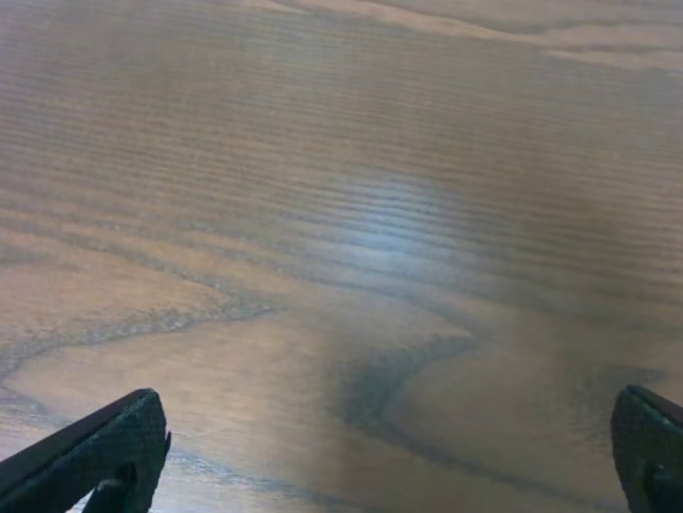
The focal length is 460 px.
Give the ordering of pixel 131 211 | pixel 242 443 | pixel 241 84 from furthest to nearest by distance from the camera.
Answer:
1. pixel 241 84
2. pixel 131 211
3. pixel 242 443

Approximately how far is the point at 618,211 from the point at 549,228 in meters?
0.038

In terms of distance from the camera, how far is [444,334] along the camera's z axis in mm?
186

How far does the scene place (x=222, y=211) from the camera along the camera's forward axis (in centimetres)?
21.2

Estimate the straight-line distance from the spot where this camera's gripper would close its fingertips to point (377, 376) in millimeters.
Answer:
85

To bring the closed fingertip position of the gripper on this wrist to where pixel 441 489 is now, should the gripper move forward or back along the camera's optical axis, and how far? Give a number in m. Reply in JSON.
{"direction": "forward", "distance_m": 0.066}

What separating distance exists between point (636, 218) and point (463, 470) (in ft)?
0.474

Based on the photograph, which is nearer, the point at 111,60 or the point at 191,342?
the point at 191,342

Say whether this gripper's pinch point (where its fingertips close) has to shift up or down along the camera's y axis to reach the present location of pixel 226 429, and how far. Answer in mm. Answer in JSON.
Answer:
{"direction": "down", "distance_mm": 28}

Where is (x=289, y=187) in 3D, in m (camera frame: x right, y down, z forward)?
(-0.024, -0.032, 0.218)

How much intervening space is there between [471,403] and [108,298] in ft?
0.494

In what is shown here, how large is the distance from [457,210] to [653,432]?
0.148m

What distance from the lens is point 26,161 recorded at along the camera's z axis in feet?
0.739

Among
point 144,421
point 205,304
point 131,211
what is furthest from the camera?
point 131,211

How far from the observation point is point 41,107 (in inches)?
9.45

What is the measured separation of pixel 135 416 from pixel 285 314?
0.332ft

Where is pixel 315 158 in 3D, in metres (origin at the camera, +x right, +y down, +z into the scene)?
(-0.012, -0.047, 0.225)

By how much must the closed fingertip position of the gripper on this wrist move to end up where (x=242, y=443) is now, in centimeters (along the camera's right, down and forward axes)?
(-4.3, 3.3, 7.4)

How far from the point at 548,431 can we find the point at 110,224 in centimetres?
20.0

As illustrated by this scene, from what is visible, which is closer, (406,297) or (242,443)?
(242,443)

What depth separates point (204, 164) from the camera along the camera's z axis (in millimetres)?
224

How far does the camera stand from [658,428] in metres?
0.073

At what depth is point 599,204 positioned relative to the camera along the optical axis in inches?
8.40

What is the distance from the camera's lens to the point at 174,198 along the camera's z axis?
0.216m

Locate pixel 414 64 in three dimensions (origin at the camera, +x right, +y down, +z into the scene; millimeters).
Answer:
(41, -107, 254)

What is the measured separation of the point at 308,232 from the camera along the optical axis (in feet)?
0.680
